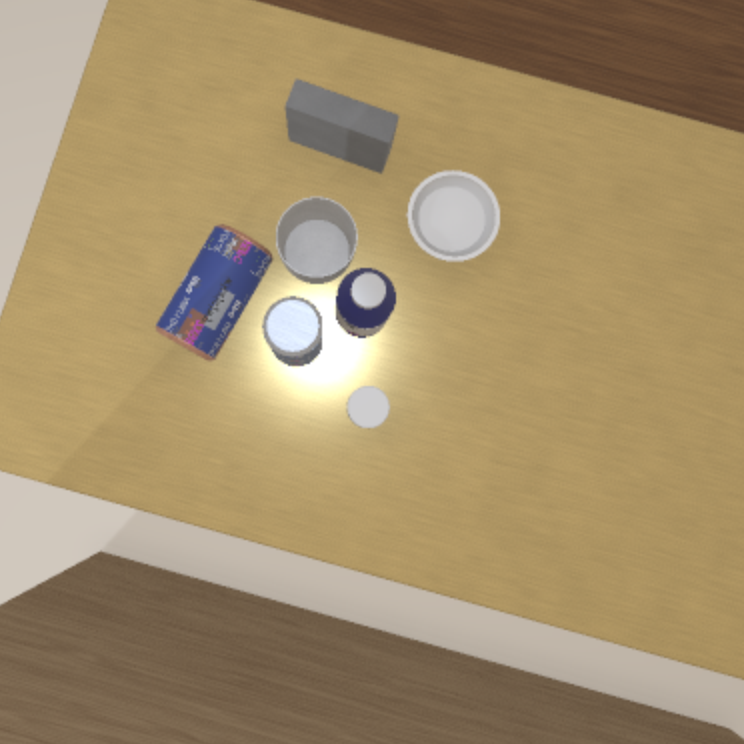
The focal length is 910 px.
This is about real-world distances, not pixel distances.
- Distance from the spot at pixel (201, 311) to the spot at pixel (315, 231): 15.2 centimetres
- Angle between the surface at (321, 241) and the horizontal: 0°
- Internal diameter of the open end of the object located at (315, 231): 7.5 centimetres
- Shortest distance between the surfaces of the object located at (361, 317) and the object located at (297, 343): 1.9 centimetres
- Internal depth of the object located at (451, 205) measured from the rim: 1.5 centimetres
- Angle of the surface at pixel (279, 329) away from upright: 89°
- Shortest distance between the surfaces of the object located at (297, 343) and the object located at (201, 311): 3.2 centimetres
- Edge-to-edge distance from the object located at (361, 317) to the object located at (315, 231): 1.0 centimetres
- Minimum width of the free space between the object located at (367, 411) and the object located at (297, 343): 5.0 centimetres
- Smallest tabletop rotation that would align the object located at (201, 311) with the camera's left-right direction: 61°
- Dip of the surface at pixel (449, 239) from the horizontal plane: 1°
